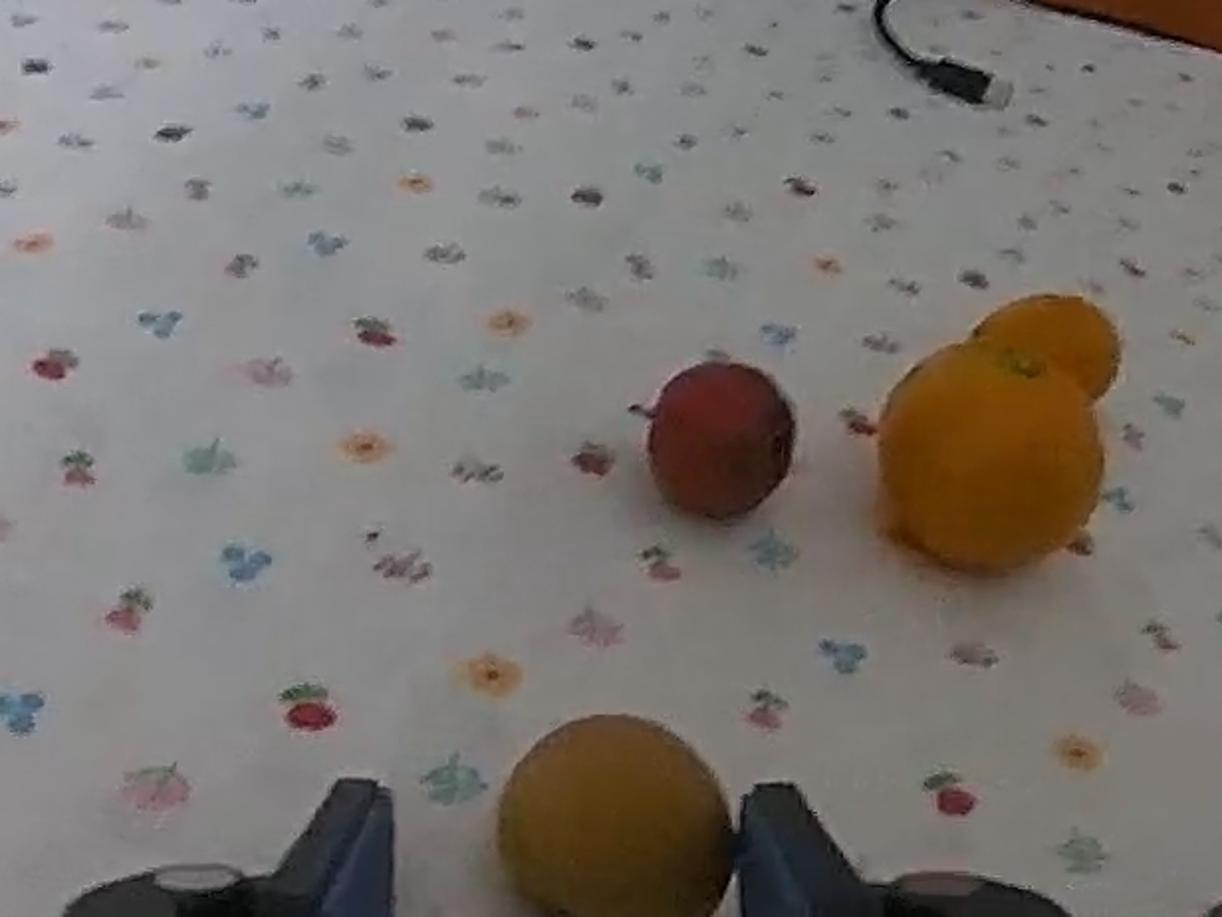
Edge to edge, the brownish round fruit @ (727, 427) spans 0.9 inches.
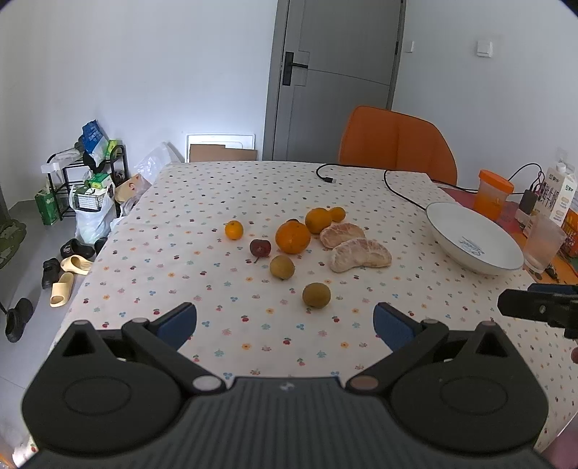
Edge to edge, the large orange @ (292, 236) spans 1.6 inches.
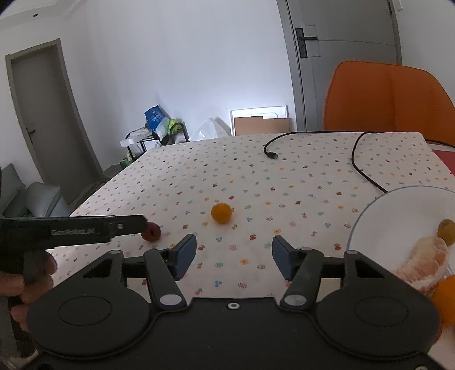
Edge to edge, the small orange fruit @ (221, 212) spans 1.0 inches.
